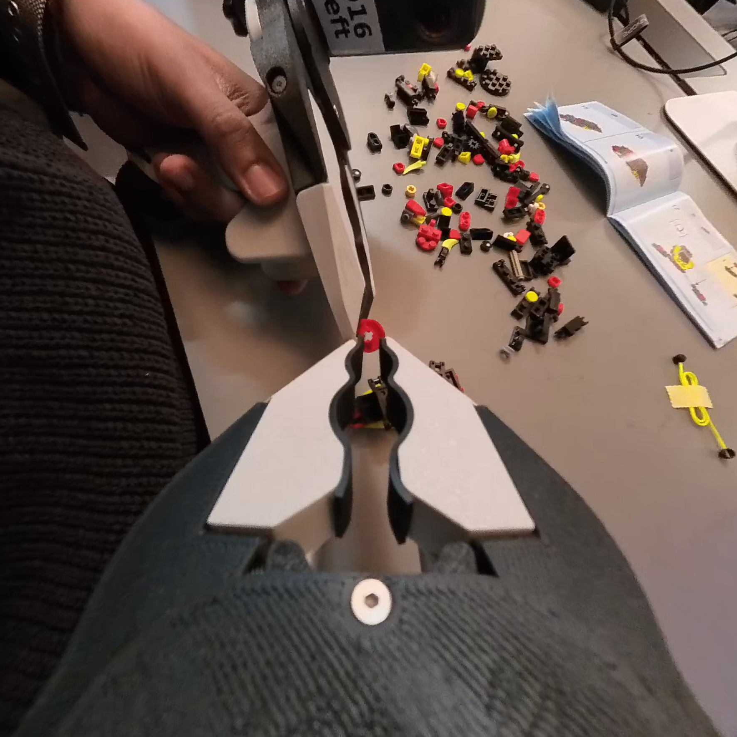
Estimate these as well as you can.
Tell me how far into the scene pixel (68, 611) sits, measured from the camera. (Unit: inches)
4.4 in
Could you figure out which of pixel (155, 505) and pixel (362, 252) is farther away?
pixel (362, 252)
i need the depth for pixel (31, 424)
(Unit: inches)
4.5 in
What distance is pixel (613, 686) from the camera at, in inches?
1.6 in
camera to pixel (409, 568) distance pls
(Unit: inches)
6.5 in
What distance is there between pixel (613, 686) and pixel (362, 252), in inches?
6.5 in
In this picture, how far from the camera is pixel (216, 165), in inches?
6.5 in
